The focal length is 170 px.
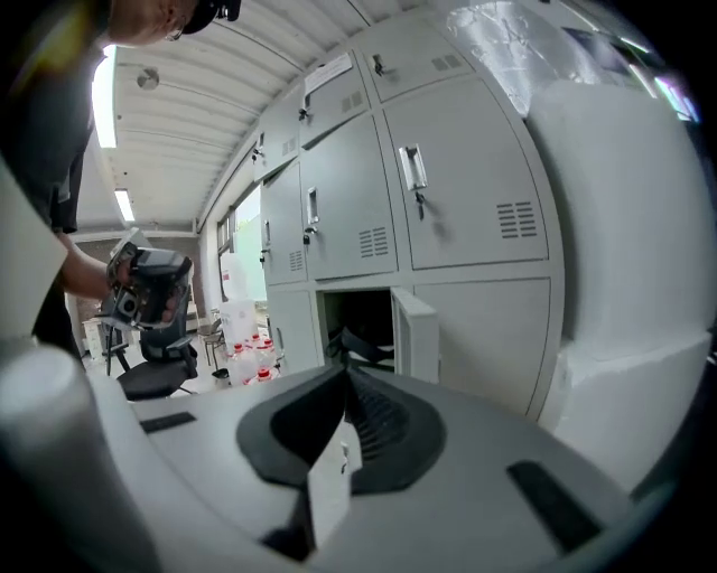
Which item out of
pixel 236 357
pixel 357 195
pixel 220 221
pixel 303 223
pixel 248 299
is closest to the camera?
pixel 357 195

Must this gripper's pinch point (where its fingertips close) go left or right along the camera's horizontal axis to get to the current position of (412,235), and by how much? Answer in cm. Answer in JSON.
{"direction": "right", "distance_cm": 13.1}

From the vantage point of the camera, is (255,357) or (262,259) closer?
(262,259)

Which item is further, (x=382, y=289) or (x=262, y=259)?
(x=262, y=259)

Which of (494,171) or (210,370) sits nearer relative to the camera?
(494,171)

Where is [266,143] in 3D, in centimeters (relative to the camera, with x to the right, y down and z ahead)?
(-37.6, -62.7, 56.5)

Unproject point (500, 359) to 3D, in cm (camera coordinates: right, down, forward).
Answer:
(28.5, 14.2, 24.8)

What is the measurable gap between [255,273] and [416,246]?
2.480m

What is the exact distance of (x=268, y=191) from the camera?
2.018 ft

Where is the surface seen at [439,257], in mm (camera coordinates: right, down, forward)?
(169, -54, 302)

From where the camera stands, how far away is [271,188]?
0.600 meters

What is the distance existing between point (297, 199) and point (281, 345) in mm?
571

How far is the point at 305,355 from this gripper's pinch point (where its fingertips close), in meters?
0.535

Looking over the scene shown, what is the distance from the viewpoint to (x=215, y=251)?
3.170m

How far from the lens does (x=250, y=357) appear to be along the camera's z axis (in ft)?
3.955

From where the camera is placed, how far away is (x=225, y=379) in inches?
47.19

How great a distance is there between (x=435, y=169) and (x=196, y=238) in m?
5.193

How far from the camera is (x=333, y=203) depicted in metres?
0.424

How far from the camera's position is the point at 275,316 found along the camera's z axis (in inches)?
26.17

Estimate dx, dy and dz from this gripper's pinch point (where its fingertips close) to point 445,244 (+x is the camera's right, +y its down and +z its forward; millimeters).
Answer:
(185, -132, 186)

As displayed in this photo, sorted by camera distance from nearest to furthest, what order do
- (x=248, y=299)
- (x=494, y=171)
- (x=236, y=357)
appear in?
(x=494, y=171) → (x=236, y=357) → (x=248, y=299)

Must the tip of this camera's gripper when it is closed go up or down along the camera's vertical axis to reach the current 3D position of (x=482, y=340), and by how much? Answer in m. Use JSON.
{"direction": "down", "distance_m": 0.051}

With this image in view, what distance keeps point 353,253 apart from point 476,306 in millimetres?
290

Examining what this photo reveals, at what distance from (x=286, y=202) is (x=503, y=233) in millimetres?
630

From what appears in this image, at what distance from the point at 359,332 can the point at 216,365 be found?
6.827ft

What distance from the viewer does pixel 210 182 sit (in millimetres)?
2165

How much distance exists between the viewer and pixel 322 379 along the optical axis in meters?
0.088
